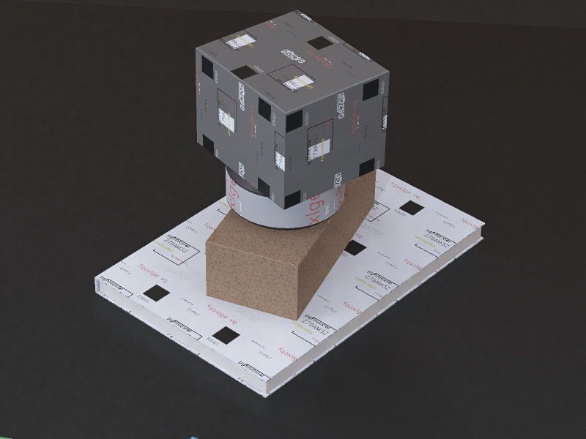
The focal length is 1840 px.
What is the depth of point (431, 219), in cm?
139.0
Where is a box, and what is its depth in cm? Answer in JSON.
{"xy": [291, 107], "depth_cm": 120.9}
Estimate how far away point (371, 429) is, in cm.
122.5
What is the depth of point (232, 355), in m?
1.260
